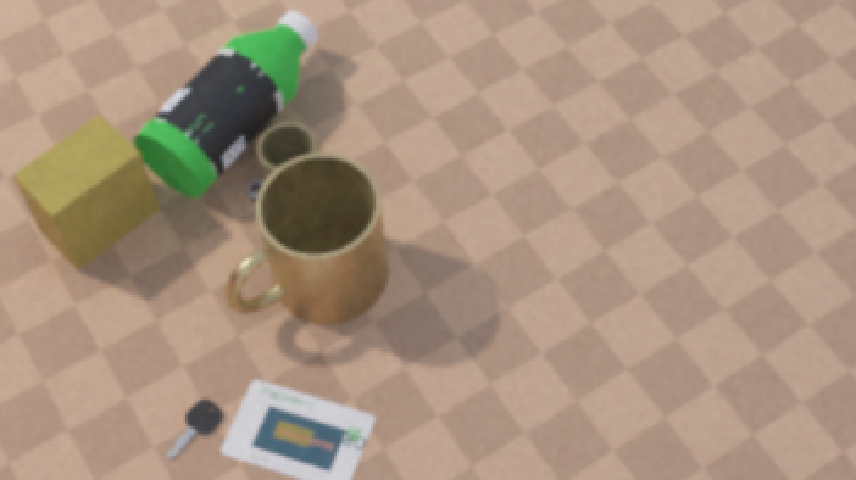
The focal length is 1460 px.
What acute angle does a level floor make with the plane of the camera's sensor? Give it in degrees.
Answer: 31 degrees
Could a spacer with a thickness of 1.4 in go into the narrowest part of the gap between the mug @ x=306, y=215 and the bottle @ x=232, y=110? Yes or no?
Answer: yes
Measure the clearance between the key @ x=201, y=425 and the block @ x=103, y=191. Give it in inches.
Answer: 5.3 in
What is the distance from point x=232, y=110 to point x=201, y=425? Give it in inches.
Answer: 8.6 in
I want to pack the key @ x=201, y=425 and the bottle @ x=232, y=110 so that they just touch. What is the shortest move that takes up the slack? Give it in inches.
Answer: 5.8 in
